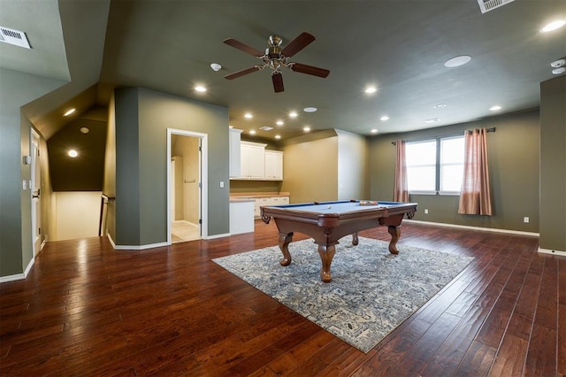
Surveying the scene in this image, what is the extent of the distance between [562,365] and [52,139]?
819 cm

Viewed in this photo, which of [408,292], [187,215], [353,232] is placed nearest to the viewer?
[408,292]

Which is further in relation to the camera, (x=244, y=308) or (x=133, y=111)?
(x=133, y=111)

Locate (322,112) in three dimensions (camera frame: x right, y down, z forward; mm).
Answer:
(888, -1707, 5371)

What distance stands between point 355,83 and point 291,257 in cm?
287

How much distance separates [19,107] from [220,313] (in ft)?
10.4

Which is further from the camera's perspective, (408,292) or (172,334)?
(408,292)

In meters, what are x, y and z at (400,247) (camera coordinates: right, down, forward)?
(2.02, 1.01, 4.09)

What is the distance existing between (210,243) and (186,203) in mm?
2905

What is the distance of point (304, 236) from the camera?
492 centimetres

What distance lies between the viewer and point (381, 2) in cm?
204

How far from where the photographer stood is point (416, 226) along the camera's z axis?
6230 millimetres

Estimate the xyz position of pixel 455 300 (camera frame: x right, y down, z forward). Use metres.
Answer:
(1.63, 1.06, 2.25)

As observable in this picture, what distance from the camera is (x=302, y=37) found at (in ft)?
6.63

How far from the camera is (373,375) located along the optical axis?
135 centimetres

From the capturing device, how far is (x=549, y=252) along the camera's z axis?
12.5 feet

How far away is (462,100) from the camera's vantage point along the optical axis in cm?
449

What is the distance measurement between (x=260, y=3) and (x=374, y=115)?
13.7ft

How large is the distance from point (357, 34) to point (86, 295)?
12.5 ft

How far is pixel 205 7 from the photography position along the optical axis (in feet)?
6.95

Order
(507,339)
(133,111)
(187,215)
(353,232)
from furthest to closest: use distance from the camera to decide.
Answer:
(187,215) > (133,111) > (353,232) > (507,339)

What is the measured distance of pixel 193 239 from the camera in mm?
4672
